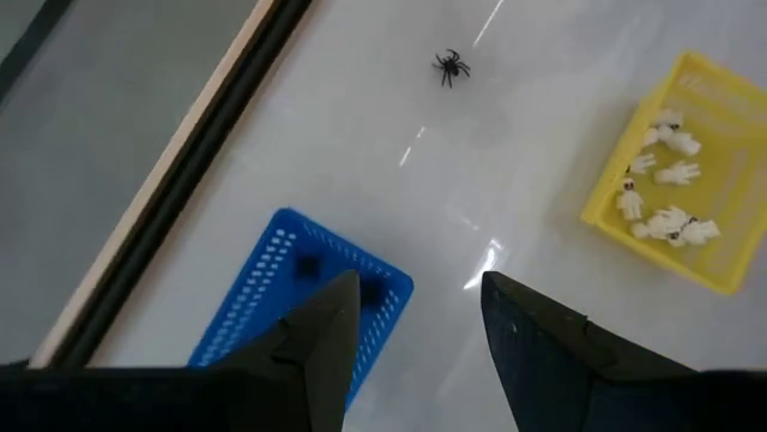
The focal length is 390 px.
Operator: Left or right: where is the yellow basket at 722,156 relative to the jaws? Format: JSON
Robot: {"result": "right"}
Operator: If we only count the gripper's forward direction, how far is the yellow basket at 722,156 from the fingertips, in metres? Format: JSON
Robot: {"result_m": 0.236}
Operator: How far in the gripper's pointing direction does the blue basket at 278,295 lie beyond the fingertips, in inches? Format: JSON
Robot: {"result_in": 7.4}
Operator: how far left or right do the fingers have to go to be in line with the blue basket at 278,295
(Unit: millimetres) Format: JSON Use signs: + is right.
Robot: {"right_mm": -102}
